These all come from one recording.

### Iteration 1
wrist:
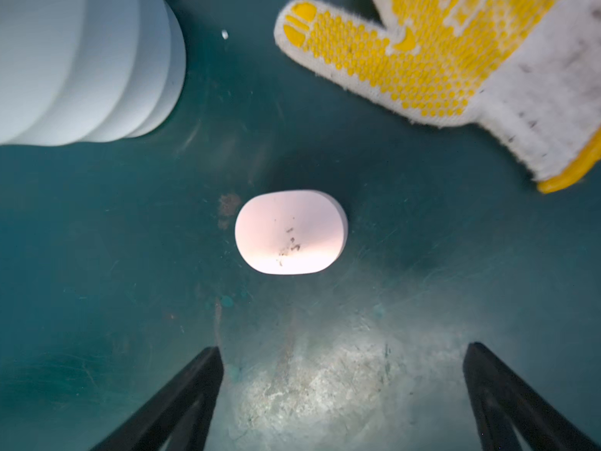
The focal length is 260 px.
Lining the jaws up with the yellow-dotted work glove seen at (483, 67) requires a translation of 7.0 cm to the right and 8.8 cm up.
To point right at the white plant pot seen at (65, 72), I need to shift 11.0 cm to the left and 8.7 cm up.
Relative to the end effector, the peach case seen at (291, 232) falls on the left.

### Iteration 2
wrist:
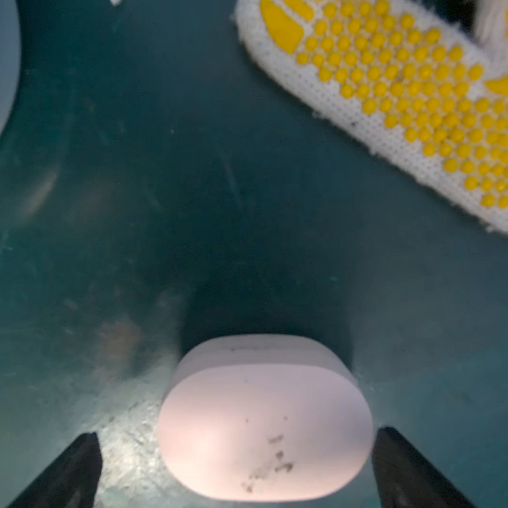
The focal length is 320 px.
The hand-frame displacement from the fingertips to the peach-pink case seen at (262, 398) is 1.0 cm to the right, 1.9 cm up and 0.0 cm back.

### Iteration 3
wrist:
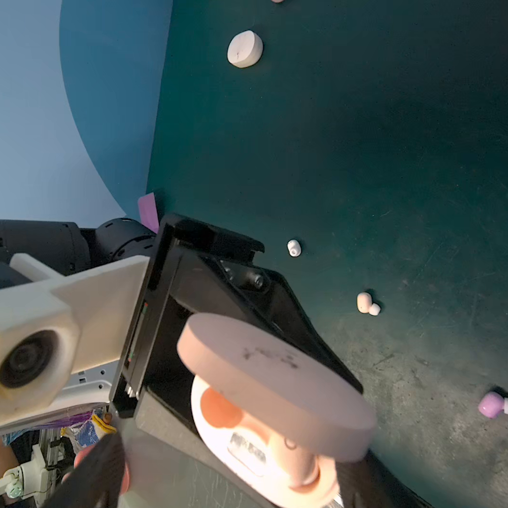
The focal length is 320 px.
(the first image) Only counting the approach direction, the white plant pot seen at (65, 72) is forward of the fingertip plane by 5.8 cm.
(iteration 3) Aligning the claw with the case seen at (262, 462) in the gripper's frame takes 1.2 cm to the right and 1.3 cm down.
